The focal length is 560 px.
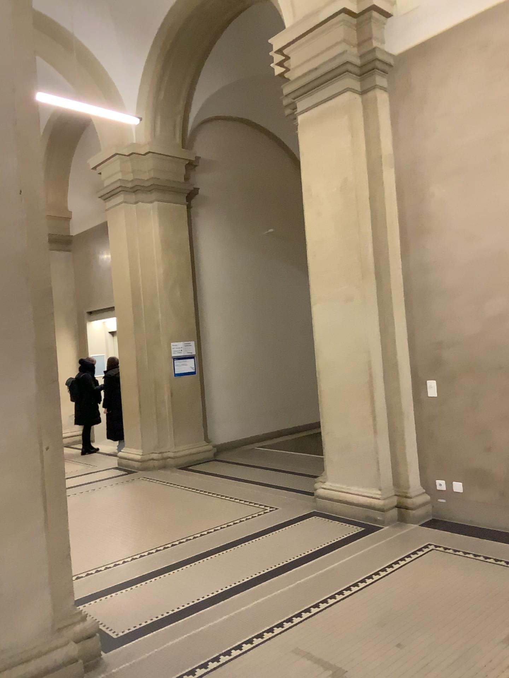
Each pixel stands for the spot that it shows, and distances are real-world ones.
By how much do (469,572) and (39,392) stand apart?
3017 millimetres

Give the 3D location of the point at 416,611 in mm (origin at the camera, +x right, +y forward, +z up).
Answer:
(960, 3322, -1654)

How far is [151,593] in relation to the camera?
12.6 feet

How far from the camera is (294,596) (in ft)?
11.9

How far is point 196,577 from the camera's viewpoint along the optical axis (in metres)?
4.05

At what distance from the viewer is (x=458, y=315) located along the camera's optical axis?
481 centimetres

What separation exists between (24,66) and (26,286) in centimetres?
124

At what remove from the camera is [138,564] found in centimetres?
438

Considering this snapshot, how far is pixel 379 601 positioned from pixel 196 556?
62.2 inches

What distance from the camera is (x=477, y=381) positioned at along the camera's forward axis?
4703mm

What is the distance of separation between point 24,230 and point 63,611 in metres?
2.03

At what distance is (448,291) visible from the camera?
4.87m

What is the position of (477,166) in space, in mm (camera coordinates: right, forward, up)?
(1855, 4668, 1366)

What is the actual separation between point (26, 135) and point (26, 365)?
1.26 meters

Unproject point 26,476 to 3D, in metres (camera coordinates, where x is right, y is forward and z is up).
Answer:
(-1.15, 2.87, -0.74)

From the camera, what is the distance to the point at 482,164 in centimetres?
463

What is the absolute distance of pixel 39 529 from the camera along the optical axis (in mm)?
2910
